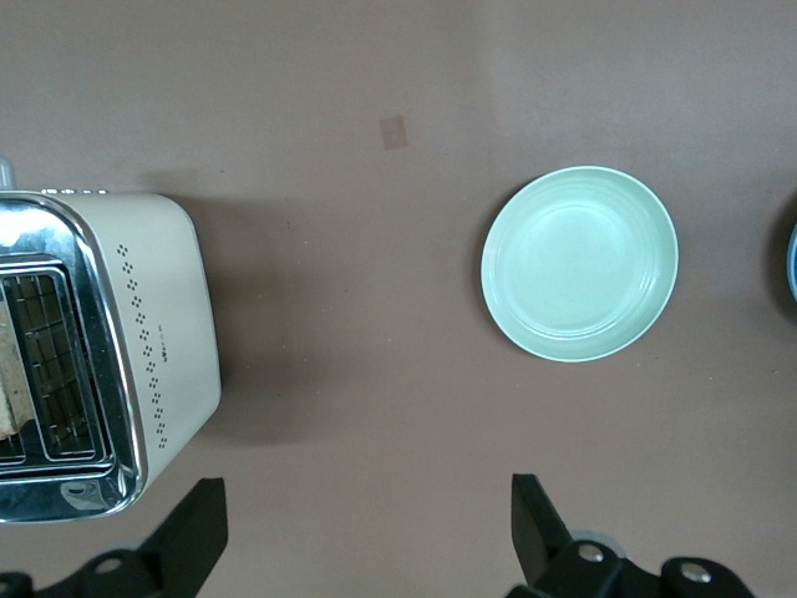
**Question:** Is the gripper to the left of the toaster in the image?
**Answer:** no

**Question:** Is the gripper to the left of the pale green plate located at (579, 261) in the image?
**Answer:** yes

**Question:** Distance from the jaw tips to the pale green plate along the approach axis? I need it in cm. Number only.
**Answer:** 34.2

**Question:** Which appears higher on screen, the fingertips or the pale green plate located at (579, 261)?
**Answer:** the pale green plate located at (579, 261)

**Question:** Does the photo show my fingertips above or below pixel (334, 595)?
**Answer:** above

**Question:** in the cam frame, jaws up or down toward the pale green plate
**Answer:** up

